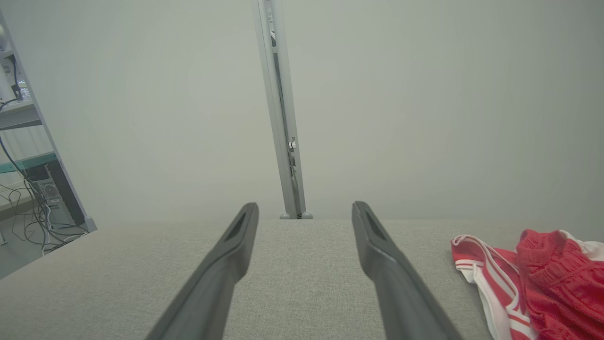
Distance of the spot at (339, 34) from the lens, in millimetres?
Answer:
591 millimetres
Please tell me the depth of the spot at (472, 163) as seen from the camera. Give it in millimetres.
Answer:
626 millimetres
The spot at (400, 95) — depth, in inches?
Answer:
24.0 inches
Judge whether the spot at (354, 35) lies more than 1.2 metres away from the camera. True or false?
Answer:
False
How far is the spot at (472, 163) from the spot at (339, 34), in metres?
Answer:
0.492 metres
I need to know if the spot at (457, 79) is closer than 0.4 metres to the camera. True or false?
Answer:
False
